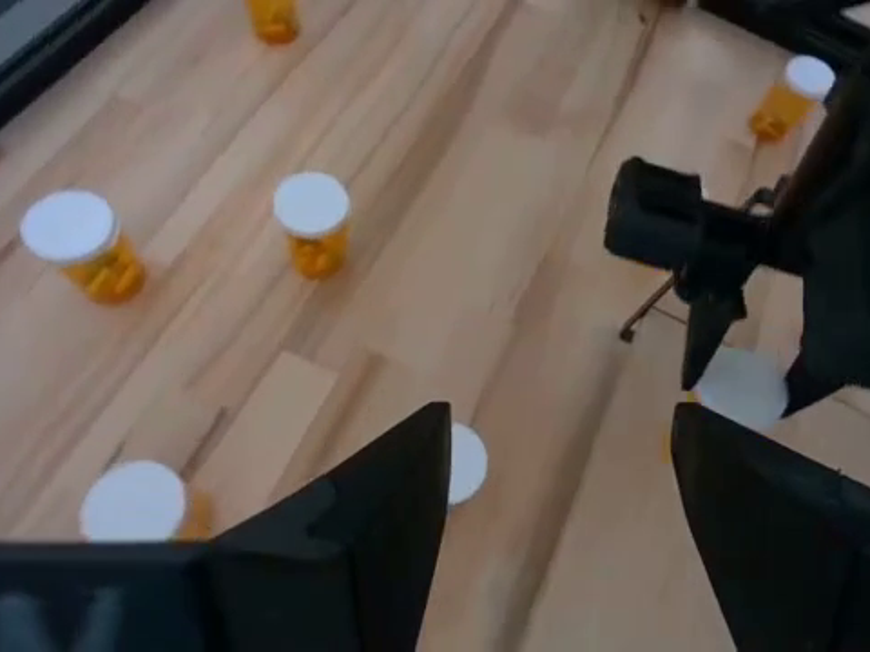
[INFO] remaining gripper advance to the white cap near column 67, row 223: 0.231 m
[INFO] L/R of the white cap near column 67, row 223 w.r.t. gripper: Left
